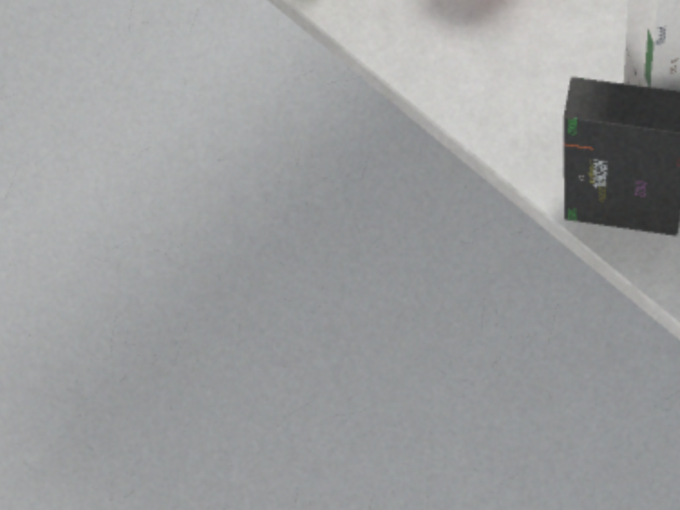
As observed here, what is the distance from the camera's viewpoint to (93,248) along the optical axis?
7.332ft

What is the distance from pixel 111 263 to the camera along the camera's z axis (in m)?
2.224

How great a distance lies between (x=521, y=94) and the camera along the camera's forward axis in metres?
1.421

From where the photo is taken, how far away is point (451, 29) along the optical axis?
1453 millimetres

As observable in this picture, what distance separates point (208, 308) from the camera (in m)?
2.183

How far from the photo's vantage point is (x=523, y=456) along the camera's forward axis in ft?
6.748

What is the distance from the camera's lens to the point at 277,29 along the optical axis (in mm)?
2330

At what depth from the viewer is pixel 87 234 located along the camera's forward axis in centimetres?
224.4
